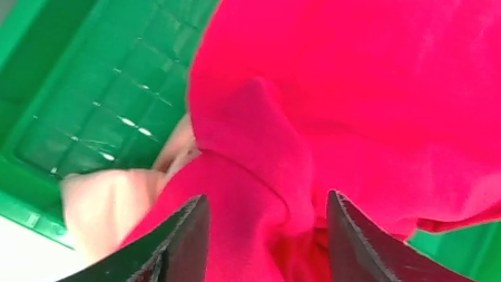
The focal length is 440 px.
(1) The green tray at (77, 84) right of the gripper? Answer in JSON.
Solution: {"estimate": false}
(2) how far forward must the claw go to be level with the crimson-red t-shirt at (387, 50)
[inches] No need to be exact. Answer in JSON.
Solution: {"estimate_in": 5}
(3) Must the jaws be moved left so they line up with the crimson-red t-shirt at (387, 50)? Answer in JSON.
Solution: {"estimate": false}
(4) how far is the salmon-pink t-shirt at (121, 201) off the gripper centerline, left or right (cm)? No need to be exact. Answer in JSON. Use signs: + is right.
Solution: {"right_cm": -7}
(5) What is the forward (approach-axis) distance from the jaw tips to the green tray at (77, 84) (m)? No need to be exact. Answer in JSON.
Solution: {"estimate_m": 0.13}
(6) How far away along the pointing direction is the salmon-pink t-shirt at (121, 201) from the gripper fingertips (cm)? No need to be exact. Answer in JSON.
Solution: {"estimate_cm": 4}
